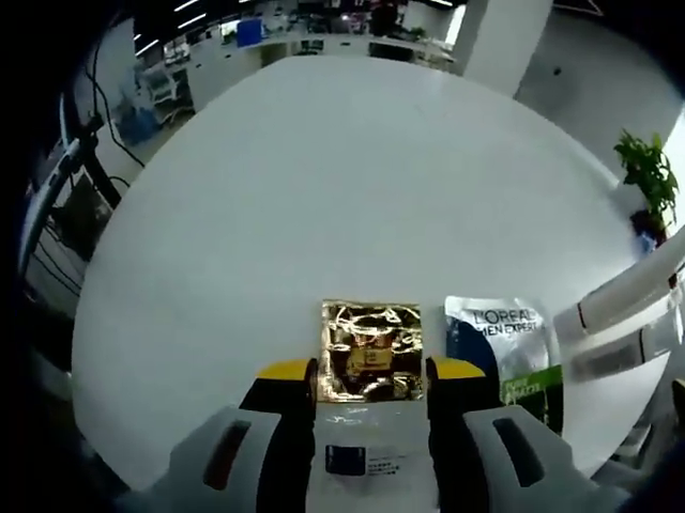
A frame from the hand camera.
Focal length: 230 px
Q1. Who's closer to the camera, the small white sachet at (369, 454) or the white table at (320, 191)?
A1. the small white sachet

Q2. Roughly how far is the small white sachet at (369, 454) from the white table at (320, 191) in the actual scene?
A2. approximately 20.3 centimeters

Q3. Guess how far the gold foil sachet at (373, 347) is from the lens.
A3. approximately 12.9 centimeters

Q4. depth check: the point at (437, 267) vs the point at (422, 143), which is farther
A4. the point at (422, 143)

